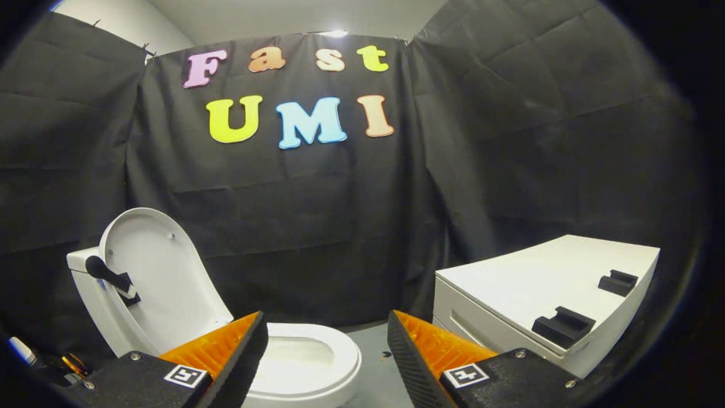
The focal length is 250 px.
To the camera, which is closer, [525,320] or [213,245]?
[525,320]

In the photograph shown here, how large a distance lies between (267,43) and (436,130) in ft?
3.70

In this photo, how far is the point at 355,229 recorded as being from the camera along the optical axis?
3.979 feet

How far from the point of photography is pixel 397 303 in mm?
1275

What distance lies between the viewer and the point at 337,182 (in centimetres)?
119.7

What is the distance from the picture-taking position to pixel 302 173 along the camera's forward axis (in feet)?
3.80

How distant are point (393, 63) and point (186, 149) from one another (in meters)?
1.29

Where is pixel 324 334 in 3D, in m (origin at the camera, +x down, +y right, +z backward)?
(0.360, -0.083, -0.527)

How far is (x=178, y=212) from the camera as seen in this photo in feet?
3.24

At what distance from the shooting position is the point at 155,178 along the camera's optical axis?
0.94 m

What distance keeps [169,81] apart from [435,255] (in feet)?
6.04

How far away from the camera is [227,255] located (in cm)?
104.8

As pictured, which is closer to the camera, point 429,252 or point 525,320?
point 525,320

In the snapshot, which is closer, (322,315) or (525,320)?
(525,320)

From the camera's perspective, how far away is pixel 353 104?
1240mm

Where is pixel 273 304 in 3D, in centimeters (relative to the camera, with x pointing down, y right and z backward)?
(56.5, -42.5, -109.0)

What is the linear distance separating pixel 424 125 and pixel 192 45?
169.5cm

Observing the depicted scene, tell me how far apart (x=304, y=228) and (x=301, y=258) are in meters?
0.17

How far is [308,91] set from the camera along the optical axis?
3.875 feet

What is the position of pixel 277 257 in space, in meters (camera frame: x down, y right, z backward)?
(0.286, -0.393, -1.109)

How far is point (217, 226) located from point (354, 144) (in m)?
0.81
